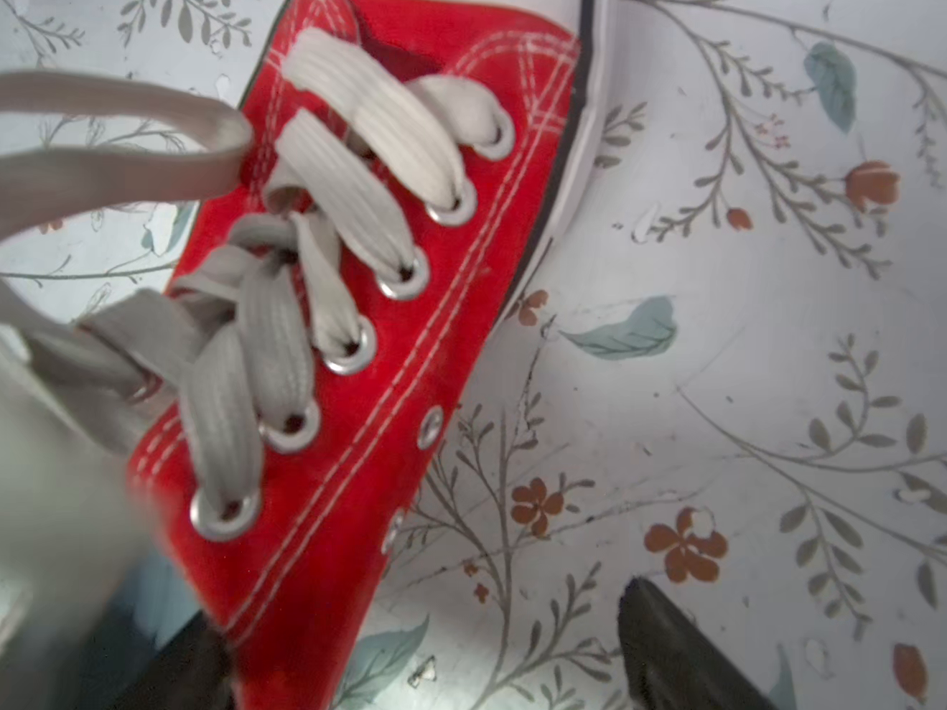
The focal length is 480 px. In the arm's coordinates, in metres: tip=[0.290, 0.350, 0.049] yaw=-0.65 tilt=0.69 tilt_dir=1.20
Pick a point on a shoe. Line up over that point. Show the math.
Shoe: at (411, 148)
Spot straight below the gripper: (470, 569)
Gap right in the image ≈ -0.002 m
Gap up in the image ≈ 0.082 m
Image right, in the arm's axes = (cos(yaw), sin(yaw)) = (cos(-0.65), sin(-0.65)) = (0.796, -0.605)
Image up, in the arm's axes = (-sin(yaw), cos(yaw)) = (0.605, 0.796)
Move = gap right × image right + gap up × image up = -0.002 × (0.796, -0.605) + 0.082 × (0.605, 0.796) = (0.048, 0.066) m
New position = tip + move = (0.290, 0.350) + (0.048, 0.066) = (0.338, 0.416) m
Length of the move = √(0.048² + 0.066²) = 0.082 m
Lined up before the move (within 0.02 m)? 0.082 ≥ 0.02, so no
